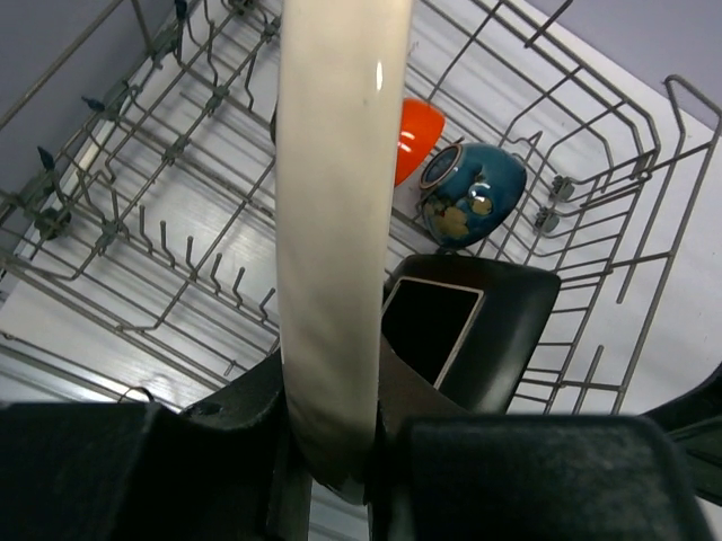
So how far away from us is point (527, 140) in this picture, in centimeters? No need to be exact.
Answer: Roughly 61 cm from the viewpoint.
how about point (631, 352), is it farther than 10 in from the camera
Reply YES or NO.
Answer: YES
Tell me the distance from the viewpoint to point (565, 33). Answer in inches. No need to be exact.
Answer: Somewhere near 26 in.
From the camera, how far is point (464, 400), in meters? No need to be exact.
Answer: Around 0.32 m.
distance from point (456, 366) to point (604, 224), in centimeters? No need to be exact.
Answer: My estimate is 44 cm.
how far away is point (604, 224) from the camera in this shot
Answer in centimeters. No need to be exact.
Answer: Estimated at 64 cm.
